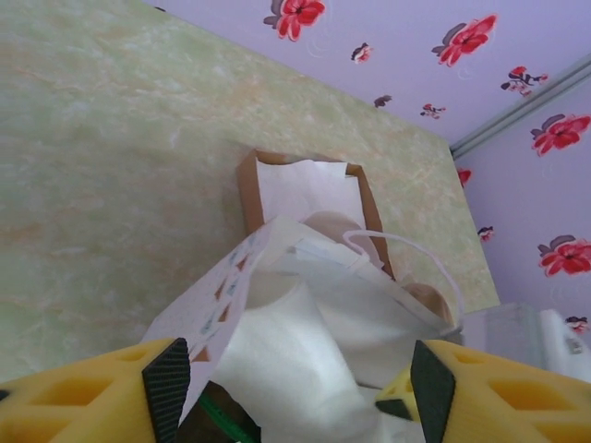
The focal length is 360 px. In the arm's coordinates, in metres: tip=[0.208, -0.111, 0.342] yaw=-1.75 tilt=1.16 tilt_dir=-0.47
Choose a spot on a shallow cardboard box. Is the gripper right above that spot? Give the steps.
Shallow cardboard box: at (247, 174)
Spot straight below the gripper: (104, 409)
Error right in the picture ≈ 0.097 m
Error up in the picture ≈ 0.295 m
Picture right, in the arm's axes = (cos(yaw), sin(yaw)) = (cos(-1.75), sin(-1.75)) = (-0.178, -0.984)
Picture up, in the arm's axes = (-sin(yaw), cos(yaw)) = (0.984, -0.178)
Move = error right × picture right + error up × picture up = 0.097 × (-0.178, -0.984) + 0.295 × (0.984, -0.178) = (0.273, -0.148) m
Target = tip + move = (0.208, -0.111) + (0.273, -0.148) = (0.481, -0.259) m
Distance to move = √(0.273² + (-0.148)²) = 0.311 m
Lined up (within 0.02 m)? 0.311 ≥ 0.02, so no
